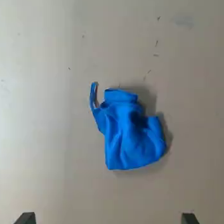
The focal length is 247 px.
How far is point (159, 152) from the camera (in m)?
0.426
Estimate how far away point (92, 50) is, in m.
0.401
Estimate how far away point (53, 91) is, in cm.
42.0
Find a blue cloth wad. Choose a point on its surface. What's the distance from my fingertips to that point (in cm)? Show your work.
Where the fingertips would meet: pixel (110, 215), depth ≈ 15.6 cm
Blue cloth wad: pixel (129, 137), depth ≈ 40.2 cm
Ahead = object depth - fingertip depth = 40.2 - 15.6 = 24.6 cm
Right of the fingertips ≈ 1.7 cm
Down from the fingertips ≈ -4.0 cm
Distance = √(ahead² + right² + down²) = √(24.6² + 1.7² + (-4.0)²) = 25.0 cm
